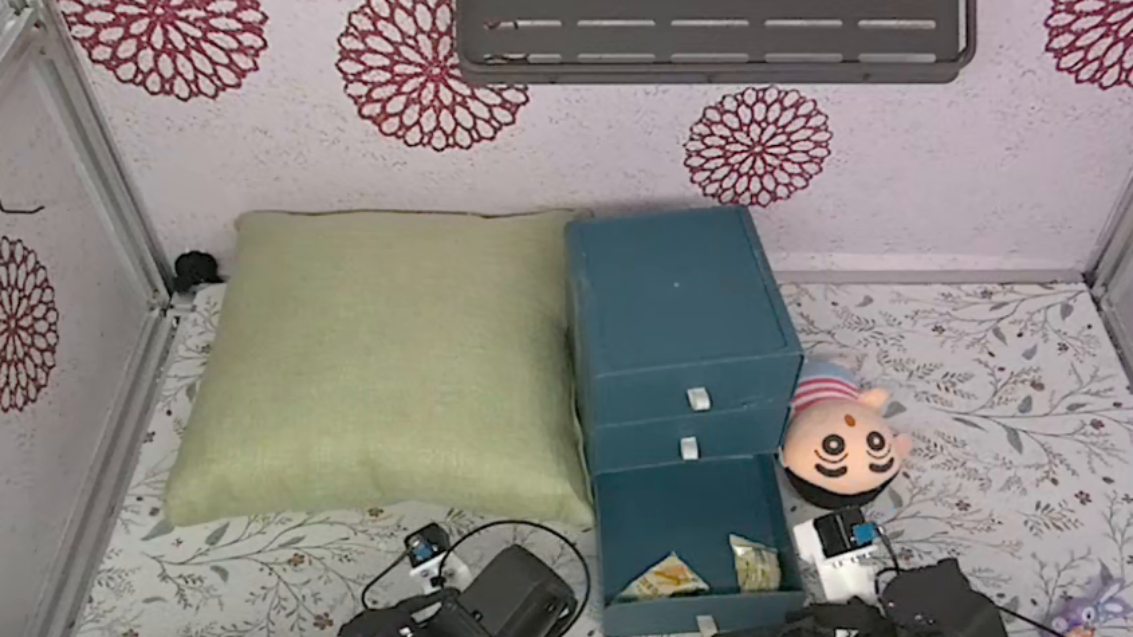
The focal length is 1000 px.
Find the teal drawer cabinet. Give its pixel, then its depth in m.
(687, 335), 0.892 m
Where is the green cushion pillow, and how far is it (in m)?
(443, 377), 0.975 m
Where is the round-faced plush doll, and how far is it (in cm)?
(841, 449), 97.4 cm
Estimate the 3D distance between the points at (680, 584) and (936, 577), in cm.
34.0
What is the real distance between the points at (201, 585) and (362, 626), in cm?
44.6
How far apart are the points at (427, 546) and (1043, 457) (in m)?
0.684
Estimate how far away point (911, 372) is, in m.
1.155
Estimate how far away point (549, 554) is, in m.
1.001
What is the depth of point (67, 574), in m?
1.037
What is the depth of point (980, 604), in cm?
61.5
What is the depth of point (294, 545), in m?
1.012
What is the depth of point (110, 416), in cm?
117.4
